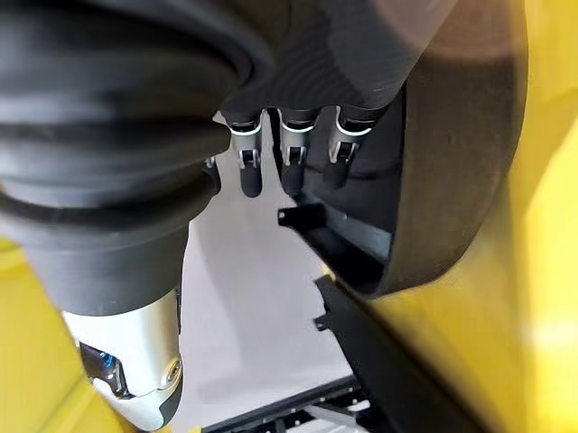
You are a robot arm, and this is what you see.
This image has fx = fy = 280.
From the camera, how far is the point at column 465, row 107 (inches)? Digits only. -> 3.8
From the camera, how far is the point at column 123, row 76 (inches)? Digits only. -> 1.6
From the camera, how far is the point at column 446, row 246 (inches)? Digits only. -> 4.7
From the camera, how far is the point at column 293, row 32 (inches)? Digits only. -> 2.4
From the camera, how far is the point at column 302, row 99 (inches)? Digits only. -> 3.4
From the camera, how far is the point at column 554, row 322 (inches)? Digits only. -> 4.0
